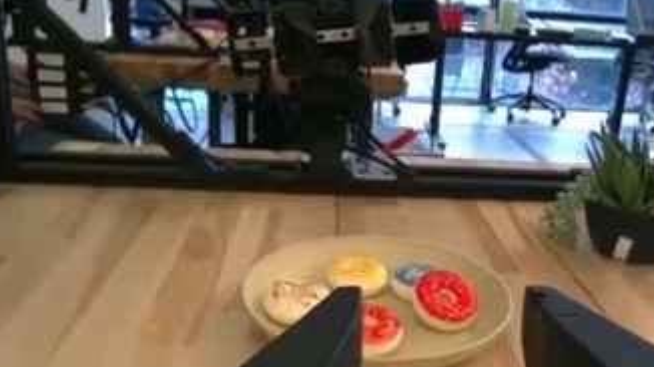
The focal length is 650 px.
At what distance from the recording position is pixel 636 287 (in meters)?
0.54

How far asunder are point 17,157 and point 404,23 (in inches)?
17.18

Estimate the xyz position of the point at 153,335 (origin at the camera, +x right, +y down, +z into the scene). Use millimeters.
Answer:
(-116, 103, 451)

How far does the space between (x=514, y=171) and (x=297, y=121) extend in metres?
0.28

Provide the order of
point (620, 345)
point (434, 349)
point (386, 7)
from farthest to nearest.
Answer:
point (386, 7) > point (434, 349) > point (620, 345)

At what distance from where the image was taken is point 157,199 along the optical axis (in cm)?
71.2

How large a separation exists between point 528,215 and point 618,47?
3618 millimetres

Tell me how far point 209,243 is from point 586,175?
36.6cm

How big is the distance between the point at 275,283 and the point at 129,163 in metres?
0.32

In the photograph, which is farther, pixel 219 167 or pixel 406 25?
pixel 219 167

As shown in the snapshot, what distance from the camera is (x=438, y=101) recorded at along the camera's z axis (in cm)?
390.3

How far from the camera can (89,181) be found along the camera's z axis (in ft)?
2.45

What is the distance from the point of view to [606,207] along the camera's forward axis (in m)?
0.58

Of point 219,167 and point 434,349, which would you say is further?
point 219,167

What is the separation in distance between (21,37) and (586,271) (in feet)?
2.02

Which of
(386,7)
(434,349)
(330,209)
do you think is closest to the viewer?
(434,349)

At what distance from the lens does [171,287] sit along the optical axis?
52.1 cm

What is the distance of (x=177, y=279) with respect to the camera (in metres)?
0.53

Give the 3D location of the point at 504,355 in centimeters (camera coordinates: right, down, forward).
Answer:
(12.2, 11.8, 43.4)

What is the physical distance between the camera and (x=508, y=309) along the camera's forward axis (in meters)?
0.45

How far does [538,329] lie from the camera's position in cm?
10.1

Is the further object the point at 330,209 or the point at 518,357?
the point at 330,209

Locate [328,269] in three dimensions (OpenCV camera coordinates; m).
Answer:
(0.002, 0.070, 0.529)
